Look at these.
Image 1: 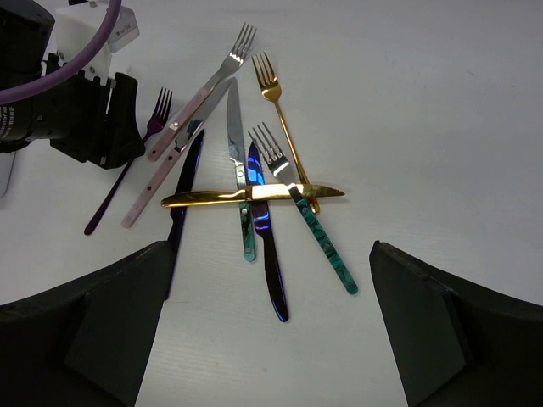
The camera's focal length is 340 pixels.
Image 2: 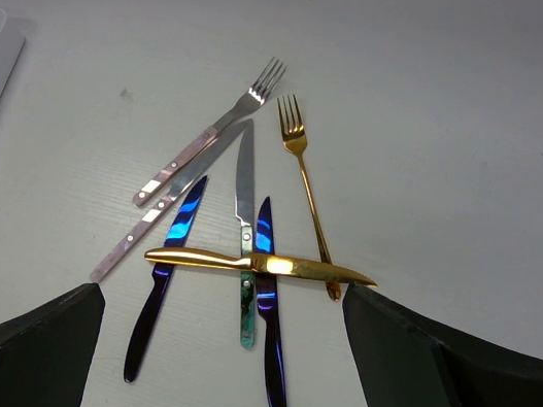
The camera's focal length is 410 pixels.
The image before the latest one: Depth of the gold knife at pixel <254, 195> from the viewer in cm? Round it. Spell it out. thirty-nine centimetres
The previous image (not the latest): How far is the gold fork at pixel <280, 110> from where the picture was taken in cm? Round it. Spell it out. forty-one centimetres
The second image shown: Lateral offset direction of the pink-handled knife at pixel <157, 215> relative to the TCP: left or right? left
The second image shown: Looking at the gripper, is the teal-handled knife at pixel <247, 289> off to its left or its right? right
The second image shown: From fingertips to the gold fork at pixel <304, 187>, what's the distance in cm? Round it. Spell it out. twenty-eight centimetres
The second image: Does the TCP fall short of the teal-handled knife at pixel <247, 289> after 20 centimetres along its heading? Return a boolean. false
